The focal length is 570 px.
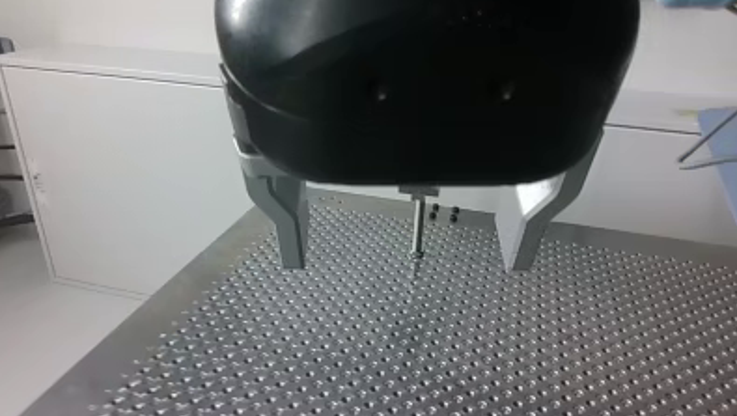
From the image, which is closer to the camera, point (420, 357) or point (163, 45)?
point (420, 357)

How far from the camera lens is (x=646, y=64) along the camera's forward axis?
52.04 inches

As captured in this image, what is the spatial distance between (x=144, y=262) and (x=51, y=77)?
0.553 meters

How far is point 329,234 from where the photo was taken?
0.748 meters

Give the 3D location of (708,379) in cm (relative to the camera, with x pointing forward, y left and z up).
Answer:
(51.5, -31.0, -15.7)

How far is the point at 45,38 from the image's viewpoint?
1703mm

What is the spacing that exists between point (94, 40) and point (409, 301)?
1.468 meters

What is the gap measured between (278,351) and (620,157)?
924mm

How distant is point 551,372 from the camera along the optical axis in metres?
0.517

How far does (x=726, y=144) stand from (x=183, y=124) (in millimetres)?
1175

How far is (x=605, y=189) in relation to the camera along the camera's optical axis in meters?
1.219

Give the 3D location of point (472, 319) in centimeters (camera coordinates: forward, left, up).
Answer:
(58.6, -10.9, -11.6)

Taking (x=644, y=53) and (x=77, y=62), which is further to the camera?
(x=77, y=62)

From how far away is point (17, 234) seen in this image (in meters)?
2.119

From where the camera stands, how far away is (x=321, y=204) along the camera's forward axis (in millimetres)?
829

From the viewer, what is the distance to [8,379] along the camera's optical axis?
1435 mm

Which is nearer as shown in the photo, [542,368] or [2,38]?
[542,368]
